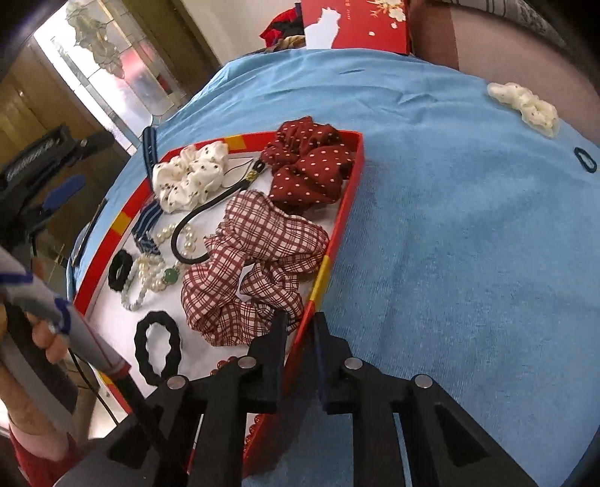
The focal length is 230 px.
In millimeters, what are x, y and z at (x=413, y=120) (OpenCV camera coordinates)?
(122, -142, 184)

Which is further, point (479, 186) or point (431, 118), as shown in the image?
point (431, 118)

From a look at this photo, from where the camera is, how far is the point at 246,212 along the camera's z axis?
0.127m

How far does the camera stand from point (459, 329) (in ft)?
0.324

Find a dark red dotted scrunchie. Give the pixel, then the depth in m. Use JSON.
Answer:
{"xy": [311, 165], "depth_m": 0.130}

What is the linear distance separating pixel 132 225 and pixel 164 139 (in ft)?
0.769

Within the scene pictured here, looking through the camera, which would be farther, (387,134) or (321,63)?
(321,63)

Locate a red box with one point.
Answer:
(347, 209)

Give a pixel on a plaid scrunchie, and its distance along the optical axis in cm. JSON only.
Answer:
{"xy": [255, 269], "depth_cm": 12.4}

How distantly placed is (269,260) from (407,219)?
9.3 cm

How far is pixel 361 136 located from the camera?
149 millimetres

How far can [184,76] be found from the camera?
63.4 centimetres

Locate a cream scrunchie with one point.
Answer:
(525,106)

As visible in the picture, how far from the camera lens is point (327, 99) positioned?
0.795 ft

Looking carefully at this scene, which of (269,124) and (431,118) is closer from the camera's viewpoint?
(431,118)

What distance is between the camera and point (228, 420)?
0.164 feet

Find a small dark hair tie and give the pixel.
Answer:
(585, 159)

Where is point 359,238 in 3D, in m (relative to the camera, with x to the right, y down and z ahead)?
(0.040, -0.012, 0.144)

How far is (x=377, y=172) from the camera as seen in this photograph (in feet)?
0.539

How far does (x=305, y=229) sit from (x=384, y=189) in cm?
7.3

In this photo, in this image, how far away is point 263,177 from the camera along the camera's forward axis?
0.623 feet

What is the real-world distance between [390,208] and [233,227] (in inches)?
4.09
